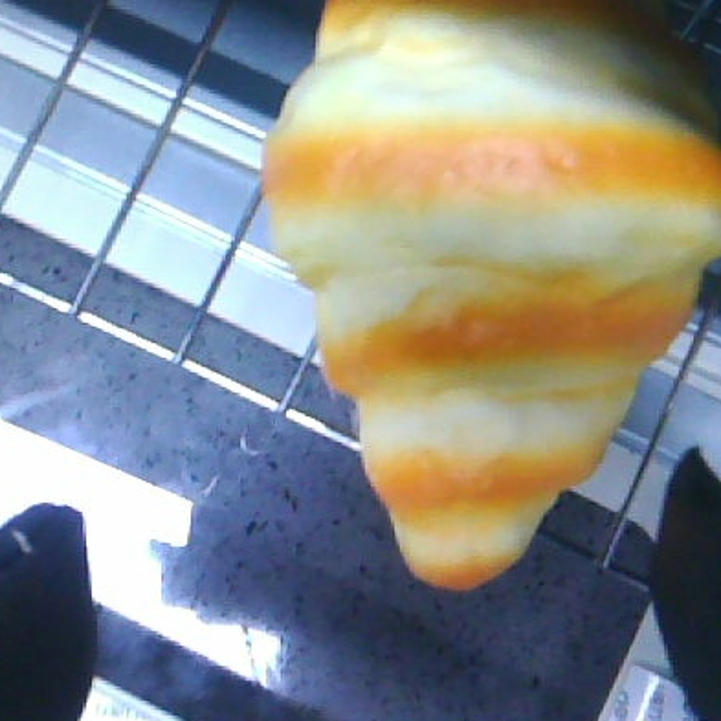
Question: Is the bread on the gripper's right or left side?
Answer: Right, as far as I can tell.

Question: distance camera the bread
(in millimetres)
Answer: I'd say 136 mm.

